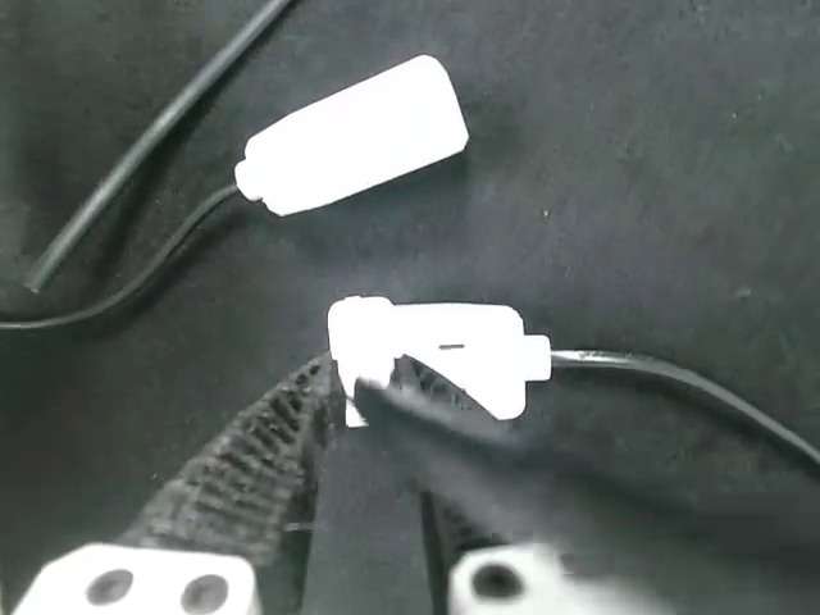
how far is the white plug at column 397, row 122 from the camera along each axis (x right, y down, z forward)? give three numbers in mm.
[-1, -38, 127]
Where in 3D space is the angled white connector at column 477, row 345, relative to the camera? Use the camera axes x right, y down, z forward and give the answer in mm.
[18, 11, 138]
